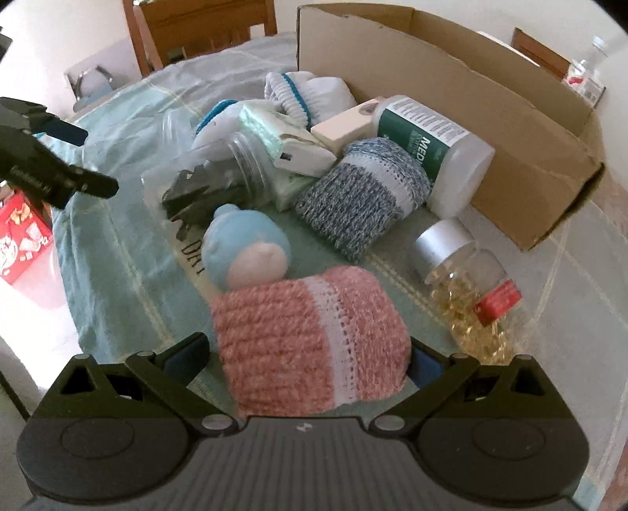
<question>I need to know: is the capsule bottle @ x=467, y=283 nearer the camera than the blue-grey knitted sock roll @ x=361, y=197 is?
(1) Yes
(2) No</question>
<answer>(1)</answer>
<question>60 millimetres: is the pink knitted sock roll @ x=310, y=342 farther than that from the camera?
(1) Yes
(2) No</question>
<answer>(1)</answer>
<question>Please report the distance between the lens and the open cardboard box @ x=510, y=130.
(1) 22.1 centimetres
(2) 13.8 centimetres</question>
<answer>(2)</answer>
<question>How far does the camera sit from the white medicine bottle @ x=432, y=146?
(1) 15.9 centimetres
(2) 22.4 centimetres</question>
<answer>(1)</answer>
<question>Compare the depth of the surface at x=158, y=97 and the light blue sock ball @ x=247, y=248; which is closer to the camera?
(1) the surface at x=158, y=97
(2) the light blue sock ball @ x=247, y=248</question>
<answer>(2)</answer>
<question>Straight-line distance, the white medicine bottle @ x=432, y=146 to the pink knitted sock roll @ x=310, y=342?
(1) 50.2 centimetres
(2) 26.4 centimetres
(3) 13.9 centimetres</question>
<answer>(3)</answer>
